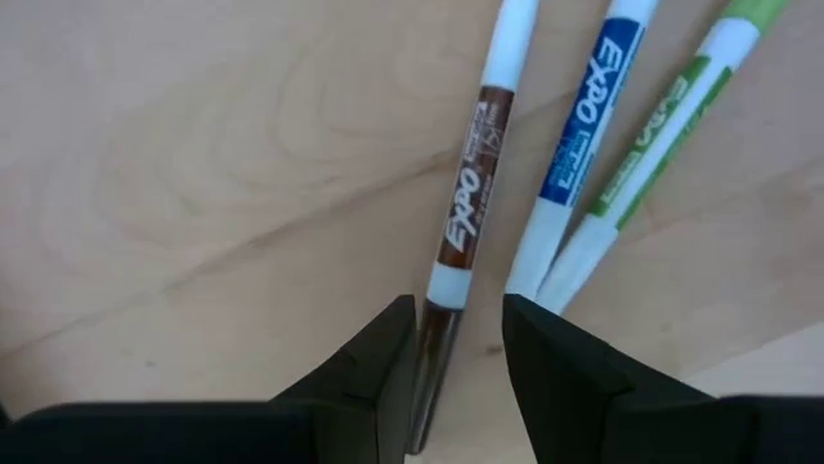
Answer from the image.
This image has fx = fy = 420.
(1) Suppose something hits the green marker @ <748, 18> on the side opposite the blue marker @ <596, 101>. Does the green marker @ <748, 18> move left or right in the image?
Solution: left
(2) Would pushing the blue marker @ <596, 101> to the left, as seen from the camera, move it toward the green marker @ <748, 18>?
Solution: no
